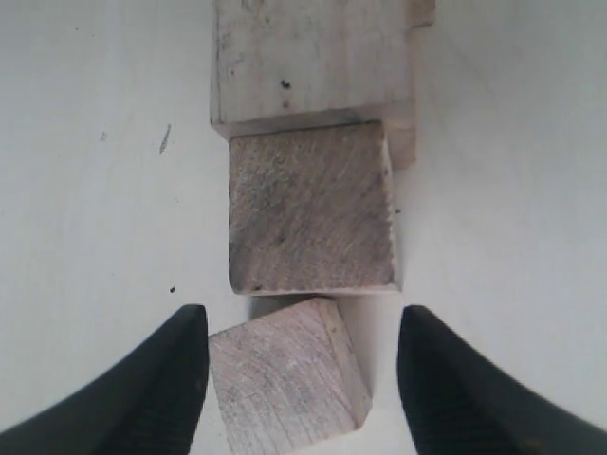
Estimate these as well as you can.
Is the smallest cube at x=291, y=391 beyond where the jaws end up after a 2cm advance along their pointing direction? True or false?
false
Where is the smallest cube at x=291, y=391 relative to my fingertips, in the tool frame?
0.4cm left, 2.4cm down, 1.0cm forward
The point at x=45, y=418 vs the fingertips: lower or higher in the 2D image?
lower
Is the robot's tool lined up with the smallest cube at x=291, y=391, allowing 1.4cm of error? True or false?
false
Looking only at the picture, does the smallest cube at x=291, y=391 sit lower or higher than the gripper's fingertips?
lower
